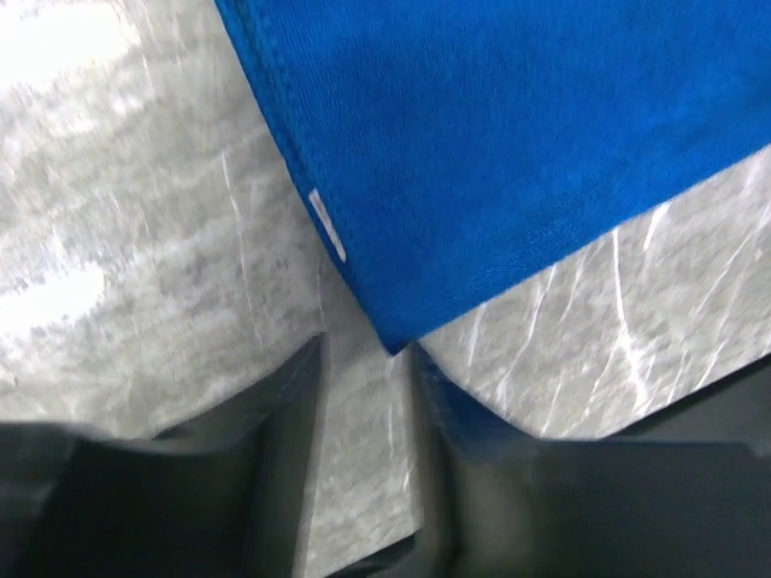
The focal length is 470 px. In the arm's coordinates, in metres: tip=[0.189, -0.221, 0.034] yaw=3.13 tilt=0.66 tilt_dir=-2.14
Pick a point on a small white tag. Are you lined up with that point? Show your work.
Small white tag: pixel (315, 198)
Where the gripper would land, going straight down: (341, 320)
Offset right in the picture ≈ -0.010 m
Offset up in the picture ≈ 0.045 m
Picture right, in the arm's axes = (cos(yaw), sin(yaw)) = (cos(3.13), sin(3.13)) = (-1.000, 0.012)
Picture up, in the arm's axes = (-sin(yaw), cos(yaw)) = (-0.012, -1.000)
Move = offset right * picture right + offset up * picture up = -0.010 * (-1.000, 0.012) + 0.045 * (-0.012, -1.000) = (0.009, -0.045) m
Target = tip + move = (0.189, -0.221) + (0.009, -0.045) = (0.198, -0.266) m
Distance to move = sqrt(0.009^2 + (-0.045)^2) = 0.046 m
Lined up (within 0.02 m)? 0.046 >= 0.02, so no
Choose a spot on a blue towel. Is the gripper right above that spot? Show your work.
Blue towel: pixel (464, 139)
Where the gripper would land, going straight down: (341, 320)
Offset right in the picture ≈ 0.040 m
Offset up in the picture ≈ 0.062 m
Picture right, in the arm's axes = (cos(yaw), sin(yaw)) = (cos(3.13), sin(3.13)) = (-1.000, 0.012)
Picture up, in the arm's axes = (-sin(yaw), cos(yaw)) = (-0.012, -1.000)
Move = offset right * picture right + offset up * picture up = 0.040 * (-1.000, 0.012) + 0.062 * (-0.012, -1.000) = (-0.041, -0.062) m
Target = tip + move = (0.189, -0.221) + (-0.041, -0.062) = (0.148, -0.283) m
Distance to move = sqrt((-0.041)^2 + (-0.062)^2) = 0.074 m
Lined up (within 0.02 m)? 0.074 >= 0.02, so no
